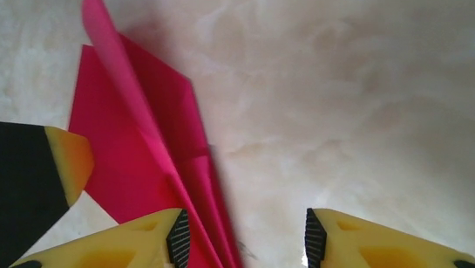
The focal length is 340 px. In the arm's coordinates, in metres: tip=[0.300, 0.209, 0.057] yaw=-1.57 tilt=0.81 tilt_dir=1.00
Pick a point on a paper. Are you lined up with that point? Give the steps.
Paper: pixel (136, 113)
Spot straight below the gripper: (331, 184)
Error right in the image ≈ -0.106 m
Error up in the image ≈ 0.021 m
Image right, in the arm's axes = (cos(yaw), sin(yaw)) = (cos(-1.57), sin(-1.57)) = (0.001, -1.000)
Image up, in the arm's axes = (-sin(yaw), cos(yaw)) = (1.000, 0.001)
Move = error right · image right + error up · image up = -0.106 · (0.001, -1.000) + 0.021 · (1.000, 0.001) = (0.021, 0.106) m
Target = tip + move = (0.300, 0.209) + (0.021, 0.106) = (0.321, 0.315) m
Length of the move = √(0.021² + 0.106²) = 0.108 m
Lined up (within 0.02 m)? 0.108 ≥ 0.02, so no
